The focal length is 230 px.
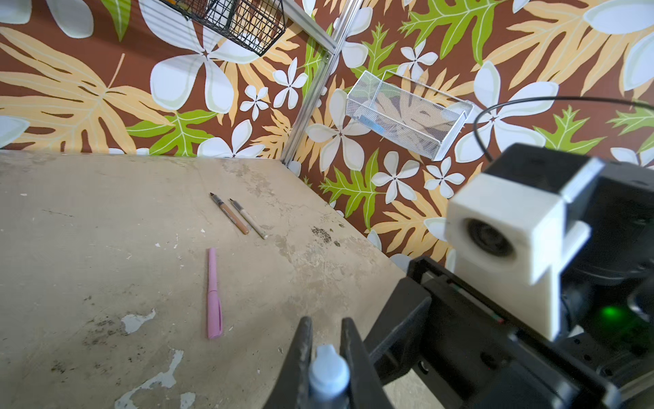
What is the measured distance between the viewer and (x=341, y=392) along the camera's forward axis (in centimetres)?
6.2

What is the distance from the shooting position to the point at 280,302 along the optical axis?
360 millimetres

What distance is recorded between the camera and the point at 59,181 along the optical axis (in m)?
0.335

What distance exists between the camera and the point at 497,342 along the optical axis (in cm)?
11.0

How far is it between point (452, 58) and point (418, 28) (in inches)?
4.87

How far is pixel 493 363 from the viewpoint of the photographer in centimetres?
11.4

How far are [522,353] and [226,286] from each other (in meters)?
0.333

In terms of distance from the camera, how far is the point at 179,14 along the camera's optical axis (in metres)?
0.418

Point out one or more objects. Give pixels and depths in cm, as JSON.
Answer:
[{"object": "brown pen", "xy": [229, 213], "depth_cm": 45.4}, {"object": "capped pink pen", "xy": [213, 294], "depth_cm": 30.5}]

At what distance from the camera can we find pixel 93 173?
376 mm

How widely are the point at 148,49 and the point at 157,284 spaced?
39.1cm

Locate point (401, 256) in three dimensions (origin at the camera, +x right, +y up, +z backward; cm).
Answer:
(23.6, -15.8, -71.4)

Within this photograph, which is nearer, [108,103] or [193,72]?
[108,103]

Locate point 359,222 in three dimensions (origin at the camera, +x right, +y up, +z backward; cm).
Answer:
(11.4, -6.3, -77.6)

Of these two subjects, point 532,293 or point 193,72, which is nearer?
point 532,293

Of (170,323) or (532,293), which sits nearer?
(532,293)

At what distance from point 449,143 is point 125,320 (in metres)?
0.649

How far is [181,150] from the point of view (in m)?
0.569
